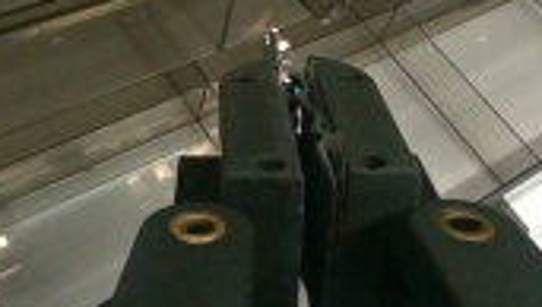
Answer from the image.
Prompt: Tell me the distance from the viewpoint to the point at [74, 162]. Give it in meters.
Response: 0.175 m

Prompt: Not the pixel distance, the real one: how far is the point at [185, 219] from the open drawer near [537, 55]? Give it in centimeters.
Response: 20.7 cm

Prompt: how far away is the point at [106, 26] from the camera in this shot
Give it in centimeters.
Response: 13.7 cm

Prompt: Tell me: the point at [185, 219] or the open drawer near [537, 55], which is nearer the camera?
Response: the point at [185, 219]

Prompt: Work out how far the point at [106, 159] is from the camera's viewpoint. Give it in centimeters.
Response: 18.6 cm

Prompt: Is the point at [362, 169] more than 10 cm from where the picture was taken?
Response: no

